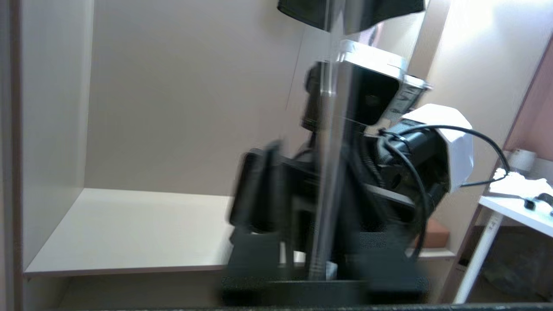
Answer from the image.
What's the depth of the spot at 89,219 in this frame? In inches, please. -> 34.9 inches
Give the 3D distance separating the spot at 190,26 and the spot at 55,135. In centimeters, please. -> 56.3 centimeters
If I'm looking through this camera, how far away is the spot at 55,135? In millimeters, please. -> 719 millimeters
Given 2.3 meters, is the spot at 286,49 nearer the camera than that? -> yes
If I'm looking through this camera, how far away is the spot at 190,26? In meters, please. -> 0.998 meters
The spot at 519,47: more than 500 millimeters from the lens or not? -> yes
